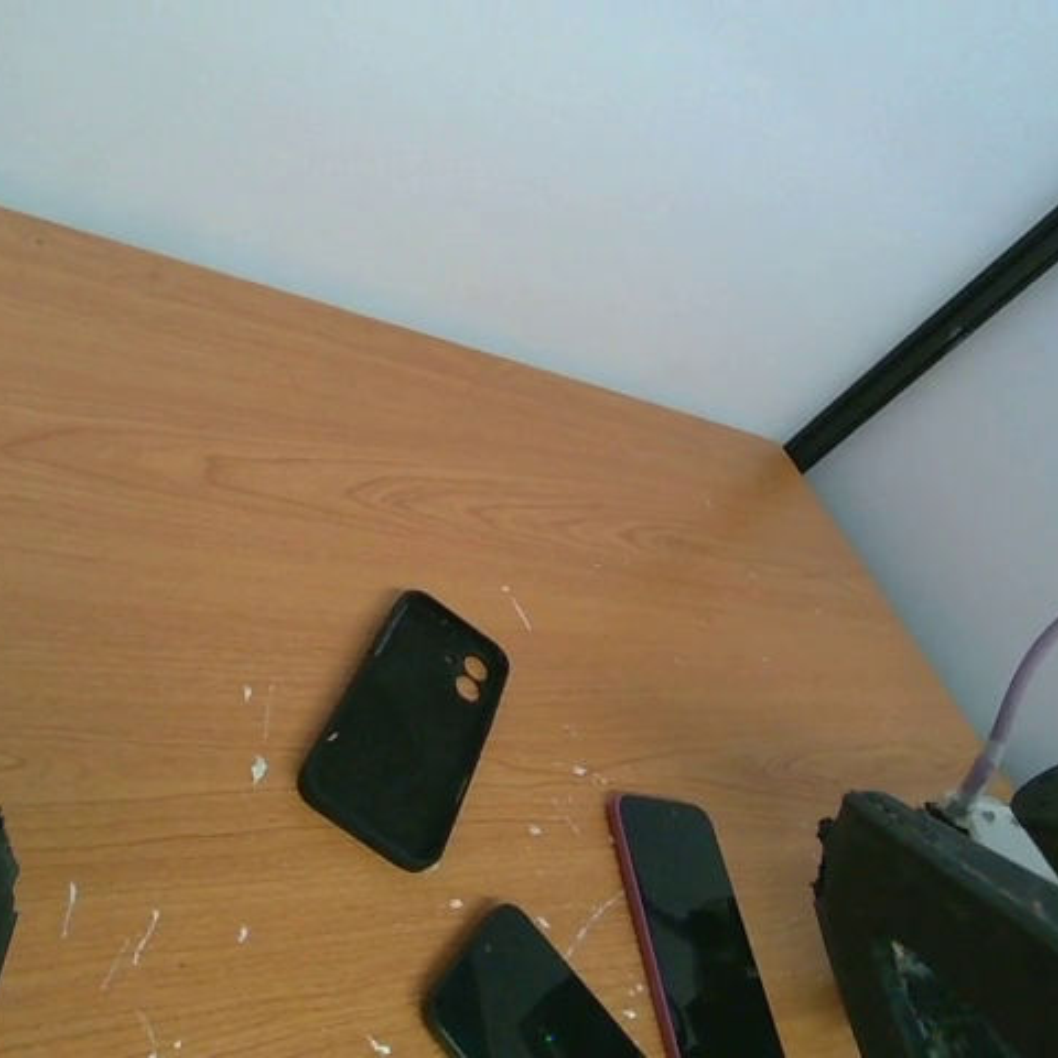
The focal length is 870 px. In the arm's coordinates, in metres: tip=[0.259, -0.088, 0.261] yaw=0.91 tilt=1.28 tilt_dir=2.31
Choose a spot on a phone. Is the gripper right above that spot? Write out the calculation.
Phone: at (706, 986)
Where the gripper would land: below the image
Error right in the image: about 0.305 m
Error up in the image: about 0.105 m
Image right, in the arm's axes = (cos(yaw), sin(yaw)) = (cos(0.91), sin(0.91)) = (0.614, 0.790)
Image up, in the arm's axes = (-sin(yaw), cos(yaw)) = (-0.790, 0.614)
Move = error right * image right + error up * image up = 0.305 * (0.614, 0.790) + 0.105 * (-0.790, 0.614) = (0.104, 0.305) m
Target = tip + move = (0.259, -0.088) + (0.104, 0.305) = (0.363, 0.217) m
Distance to move = sqrt(0.104^2 + 0.305^2) = 0.322 m
Lined up (within 0.02 m)? 0.322 >= 0.02, so no
